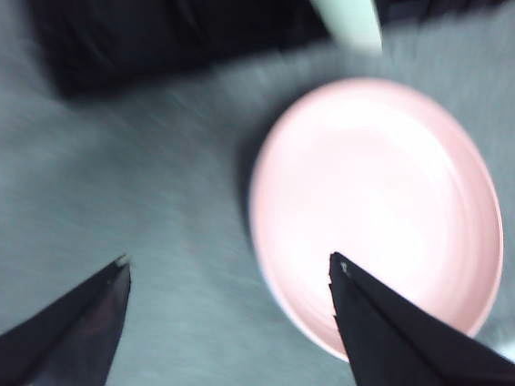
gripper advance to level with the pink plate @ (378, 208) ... 7 in
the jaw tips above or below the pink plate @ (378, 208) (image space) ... below
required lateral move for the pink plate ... right
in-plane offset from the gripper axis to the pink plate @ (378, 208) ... 5 in right; 3 in down
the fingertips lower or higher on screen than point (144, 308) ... higher
